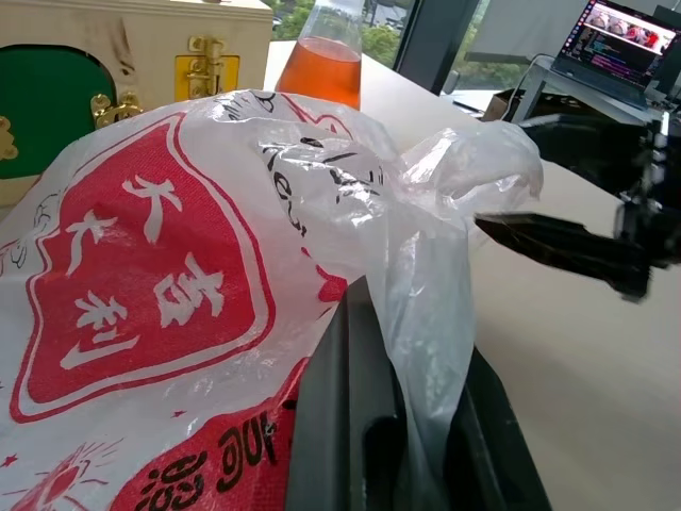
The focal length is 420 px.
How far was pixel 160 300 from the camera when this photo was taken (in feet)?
0.42

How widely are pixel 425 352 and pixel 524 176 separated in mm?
112

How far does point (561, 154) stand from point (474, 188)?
0.11 m

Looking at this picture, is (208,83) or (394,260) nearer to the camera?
(394,260)

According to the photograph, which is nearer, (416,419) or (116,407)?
(416,419)

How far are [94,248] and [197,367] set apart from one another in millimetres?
55

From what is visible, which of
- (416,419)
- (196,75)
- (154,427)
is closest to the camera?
(416,419)

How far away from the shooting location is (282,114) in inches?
5.49

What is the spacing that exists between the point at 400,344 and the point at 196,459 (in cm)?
5.9

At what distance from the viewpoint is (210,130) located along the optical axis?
13.1cm

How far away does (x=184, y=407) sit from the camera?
109 mm

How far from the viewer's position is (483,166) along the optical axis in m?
0.14

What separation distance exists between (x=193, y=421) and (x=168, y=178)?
0.07 metres

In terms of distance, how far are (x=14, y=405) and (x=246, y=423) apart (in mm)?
83

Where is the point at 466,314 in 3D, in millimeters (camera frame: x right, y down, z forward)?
(20, 9, 67)

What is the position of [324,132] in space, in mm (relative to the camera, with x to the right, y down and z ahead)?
(-5, -38, 126)

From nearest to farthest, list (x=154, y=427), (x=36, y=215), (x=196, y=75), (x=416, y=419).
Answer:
(x=416, y=419) → (x=154, y=427) → (x=36, y=215) → (x=196, y=75)

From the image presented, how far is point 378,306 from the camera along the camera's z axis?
0.228 feet

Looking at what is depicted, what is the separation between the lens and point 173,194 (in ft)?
0.44

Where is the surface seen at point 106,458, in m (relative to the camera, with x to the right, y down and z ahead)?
(-0.059, 0.051, 0.105)

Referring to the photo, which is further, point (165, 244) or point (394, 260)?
point (165, 244)

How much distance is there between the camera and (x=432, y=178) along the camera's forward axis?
0.14 m

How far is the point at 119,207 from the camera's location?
0.14 meters
